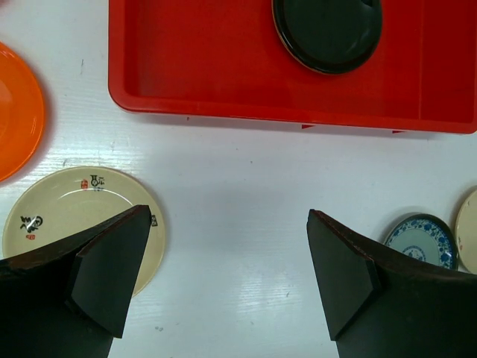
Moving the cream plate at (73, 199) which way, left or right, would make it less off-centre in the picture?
right
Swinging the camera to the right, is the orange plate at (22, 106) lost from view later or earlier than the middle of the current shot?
earlier
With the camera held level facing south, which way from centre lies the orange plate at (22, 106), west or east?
east
